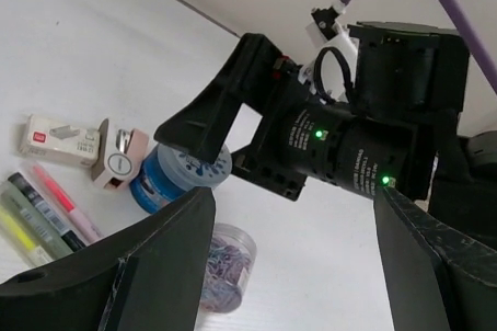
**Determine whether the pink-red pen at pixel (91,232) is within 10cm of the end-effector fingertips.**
No.

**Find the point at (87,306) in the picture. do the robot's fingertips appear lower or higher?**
Higher.

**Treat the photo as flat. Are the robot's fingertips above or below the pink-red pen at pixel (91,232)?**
Above.

